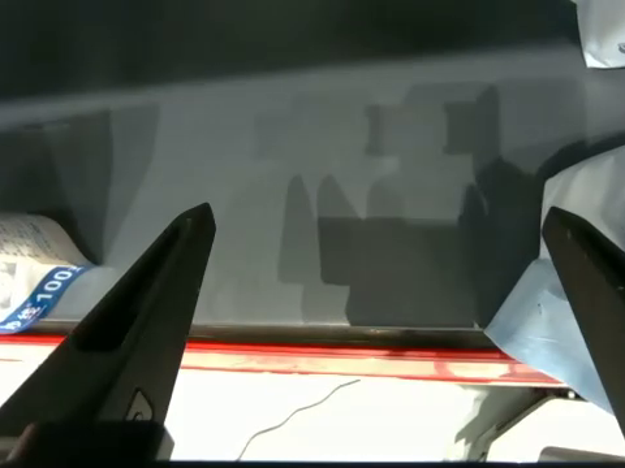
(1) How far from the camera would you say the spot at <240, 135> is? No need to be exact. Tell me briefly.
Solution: Relative to the camera, the spot at <240, 135> sits at a depth of 22 centimetres.
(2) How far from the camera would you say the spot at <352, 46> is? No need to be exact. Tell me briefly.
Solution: Relative to the camera, the spot at <352, 46> sits at a depth of 21 centimetres.
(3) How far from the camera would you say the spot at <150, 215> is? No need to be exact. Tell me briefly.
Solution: Relative to the camera, the spot at <150, 215> sits at a depth of 23 centimetres.
